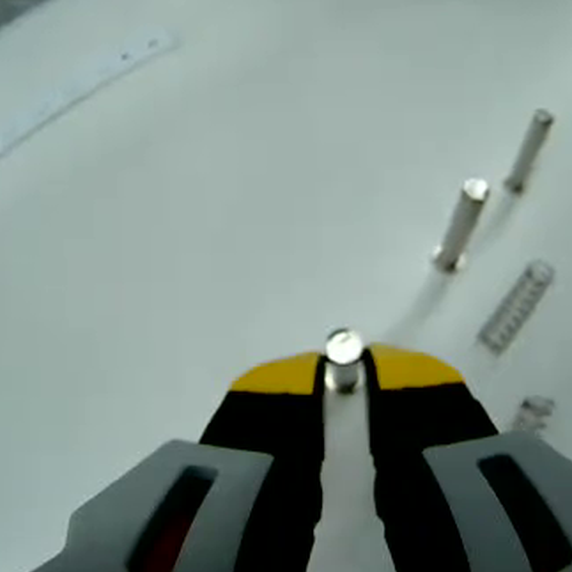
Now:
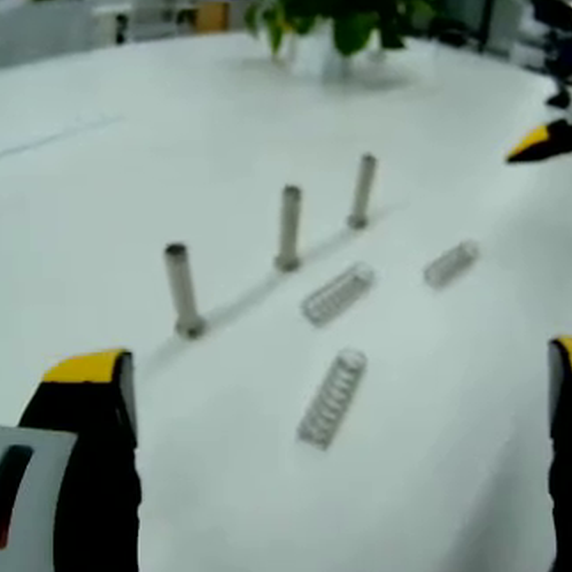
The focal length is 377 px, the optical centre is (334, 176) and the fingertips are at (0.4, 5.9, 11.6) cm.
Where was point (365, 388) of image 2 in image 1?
[559, 439]
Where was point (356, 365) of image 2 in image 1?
[545, 413]
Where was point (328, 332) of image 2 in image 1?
[508, 360]
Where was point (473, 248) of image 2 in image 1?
out of view
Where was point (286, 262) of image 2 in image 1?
[449, 261]
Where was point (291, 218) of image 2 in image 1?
[465, 219]
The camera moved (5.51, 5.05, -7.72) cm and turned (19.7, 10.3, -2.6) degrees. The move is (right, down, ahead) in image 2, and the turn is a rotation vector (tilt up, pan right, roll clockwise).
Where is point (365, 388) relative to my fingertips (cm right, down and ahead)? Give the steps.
In image 1: (559, 439)
Lens distortion: too large to triangulate
Depth ≈ 16.7 cm
Right of the camera ≈ 1.5 cm
Down from the camera ≈ 10.6 cm
From the fingertips = (right, down, depth) − fingertips = (1.5, 10.6, 16.7) − (0.4, 5.9, 11.6) = (1.1, 4.7, 5.1) cm
Between the fingers? no
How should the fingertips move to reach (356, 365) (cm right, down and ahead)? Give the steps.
In image 1: (545, 413)
Lens distortion: too large to triangulate
Depth ≈ 17.8 cm
Right of the camera ≈ 1.1 cm
Down from the camera ≈ 9.8 cm
From the fingertips = (right, down, depth) − fingertips = (1.1, 9.8, 17.8) − (0.4, 5.9, 11.6) = (0.7, 3.9, 6.2) cm
Between the fingers? no
